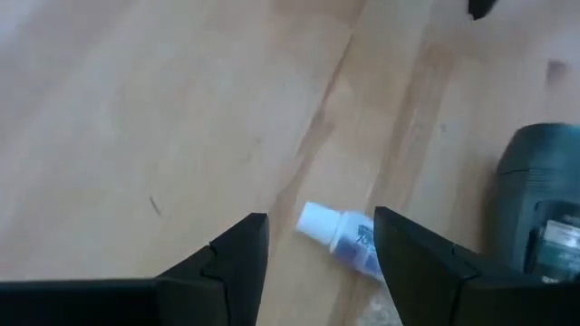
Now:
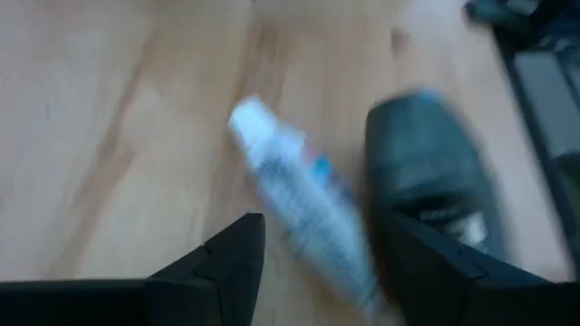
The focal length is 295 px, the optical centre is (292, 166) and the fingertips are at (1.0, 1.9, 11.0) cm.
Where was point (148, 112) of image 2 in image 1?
[343, 100]
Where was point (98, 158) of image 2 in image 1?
[310, 126]
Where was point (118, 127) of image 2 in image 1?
[324, 107]
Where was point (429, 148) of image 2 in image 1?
[567, 168]
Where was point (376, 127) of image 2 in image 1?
[523, 140]
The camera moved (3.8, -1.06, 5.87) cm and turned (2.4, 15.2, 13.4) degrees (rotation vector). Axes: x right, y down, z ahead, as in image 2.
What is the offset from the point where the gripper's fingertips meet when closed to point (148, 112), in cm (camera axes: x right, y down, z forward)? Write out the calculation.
In image 1: (343, 100)
Lens distortion: small
Without the rotation = (343, 100) rotated by (-2.4, -15.2, -13.4) degrees = (250, 112)
Shift in x = 250 - 148 = 102 px
Pixels from centre = 250 - 292 = -42 px
Depth = (focal length * move right - pixels from centre * move ahead) / shift = (295 * 3.8 - (-42) * 5.87) / 102 = (1121 - (-246.54)) / 102 = 1367.54 / 102 = 13.4 cm
Right of the camera = (x - centre x) * depth / focal length = (148 - 292) * 13.4 / 295 = -6.5 cm
Down from the camera = (y - centre y) * depth / focal length = (112 - 166) * 13.4 / 295 = -2.5 cm
From the fingertips = (right, down, depth) - fingertips = (-6.5, -2.5, 13.4) - (1.0, 1.9, 11.0) = (-7.5, -4.4, 2.4) cm
Between the fingers? no
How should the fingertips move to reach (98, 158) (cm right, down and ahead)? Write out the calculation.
In image 1: (310, 126)
Lens distortion: small
Without the rotation = (310, 126) rotated by (-2.4, -15.2, -13.4) degrees = (223, 144)
Shift in x = 223 - 98 = 125 px
Pixels from centre = 223 - 292 = -69 px
Depth = (focal length * move right - pixels from centre * move ahead) / shift = (295 * 3.8 - (-69) * 5.87) / 125 = (1121 - (-405.03)) / 125 = 1526.03 / 125 = 12.2 cm
Right of the camera = (x - centre x) * depth / focal length = (98 - 292) * 12.2 / 295 = -8.0 cm
Down from the camera = (y - centre y) * depth / focal length = (158 - 166) * 12.2 / 295 = -0.3 cm
From the fingertips = (right, down, depth) - fingertips = (-8.0, -0.3, 12.2) - (1.0, 1.9, 11.0) = (-9.0, -2.2, 1.2) cm
Between the fingers? no
